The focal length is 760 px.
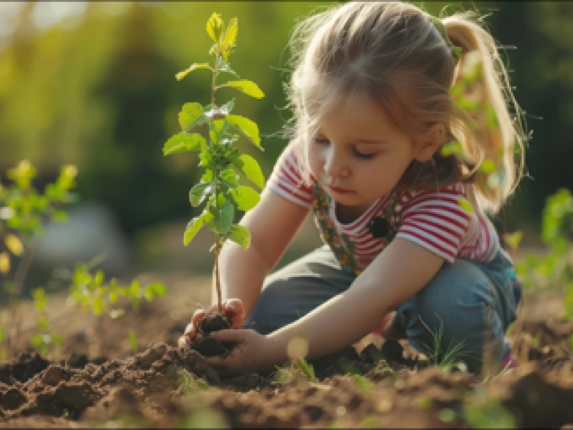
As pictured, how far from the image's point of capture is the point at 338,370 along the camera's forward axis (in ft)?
7.10

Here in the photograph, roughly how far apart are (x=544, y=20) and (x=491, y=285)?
6375mm

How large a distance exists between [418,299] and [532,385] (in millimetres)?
1118

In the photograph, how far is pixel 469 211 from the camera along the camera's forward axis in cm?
177

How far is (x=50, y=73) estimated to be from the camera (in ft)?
32.7

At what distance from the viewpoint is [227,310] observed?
229 centimetres

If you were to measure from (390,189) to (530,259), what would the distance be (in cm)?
141

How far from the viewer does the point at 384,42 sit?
7.66 ft

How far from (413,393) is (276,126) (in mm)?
7897

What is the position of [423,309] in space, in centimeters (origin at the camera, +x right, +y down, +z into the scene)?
(46, 32, 254)

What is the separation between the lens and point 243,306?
7.88ft

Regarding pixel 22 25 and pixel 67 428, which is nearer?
pixel 67 428

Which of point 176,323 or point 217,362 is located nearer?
point 217,362

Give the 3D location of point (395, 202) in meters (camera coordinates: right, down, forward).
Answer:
(0.37, -0.04, 2.61)

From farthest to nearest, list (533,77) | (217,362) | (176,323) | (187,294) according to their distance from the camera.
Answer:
(533,77), (187,294), (176,323), (217,362)

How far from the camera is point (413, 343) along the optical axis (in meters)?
2.64

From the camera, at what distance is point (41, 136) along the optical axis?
10.3 meters

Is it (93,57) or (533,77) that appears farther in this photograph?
(93,57)

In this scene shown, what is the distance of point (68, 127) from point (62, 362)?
7.81 metres

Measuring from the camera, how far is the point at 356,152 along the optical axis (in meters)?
2.27

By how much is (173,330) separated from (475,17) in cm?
621

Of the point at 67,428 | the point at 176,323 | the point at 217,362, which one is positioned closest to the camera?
the point at 67,428

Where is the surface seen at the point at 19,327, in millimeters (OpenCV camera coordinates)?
(-1245, 527, 3568)
